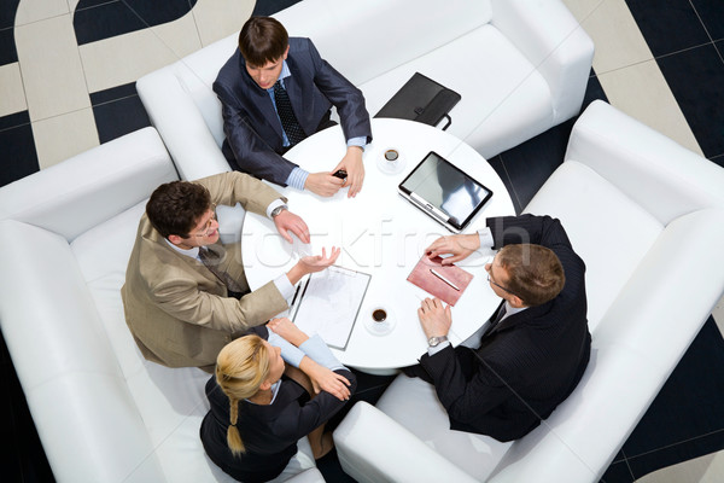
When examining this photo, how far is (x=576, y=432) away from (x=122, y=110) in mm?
3073

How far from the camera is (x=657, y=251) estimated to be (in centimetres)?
233

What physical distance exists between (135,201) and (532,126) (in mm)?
1978

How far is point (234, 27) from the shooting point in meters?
3.70

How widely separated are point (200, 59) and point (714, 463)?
2.94 metres

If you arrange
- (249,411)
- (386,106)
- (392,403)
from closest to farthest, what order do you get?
(249,411) → (392,403) → (386,106)

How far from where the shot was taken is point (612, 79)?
347cm

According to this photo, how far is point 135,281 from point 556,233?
157 cm

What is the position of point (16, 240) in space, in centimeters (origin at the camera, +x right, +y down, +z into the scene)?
(-136, 0, 231)

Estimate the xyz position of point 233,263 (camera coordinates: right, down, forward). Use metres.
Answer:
(-0.55, 0.10, 2.51)

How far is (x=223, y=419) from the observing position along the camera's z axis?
76.5 inches

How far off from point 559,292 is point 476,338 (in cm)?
51

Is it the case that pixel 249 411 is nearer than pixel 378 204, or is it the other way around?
pixel 249 411

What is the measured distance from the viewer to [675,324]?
2.03 metres

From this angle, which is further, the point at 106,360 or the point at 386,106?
the point at 386,106

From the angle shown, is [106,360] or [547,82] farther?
[547,82]

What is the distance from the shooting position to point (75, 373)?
209cm

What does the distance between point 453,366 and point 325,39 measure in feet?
5.36

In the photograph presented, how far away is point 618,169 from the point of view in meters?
2.52

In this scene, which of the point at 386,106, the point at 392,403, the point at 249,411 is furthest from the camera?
the point at 386,106

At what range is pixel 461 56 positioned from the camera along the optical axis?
302 centimetres

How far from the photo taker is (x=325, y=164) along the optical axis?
8.13 ft

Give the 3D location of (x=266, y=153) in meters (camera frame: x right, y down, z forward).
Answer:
(-0.41, -0.37, 2.48)
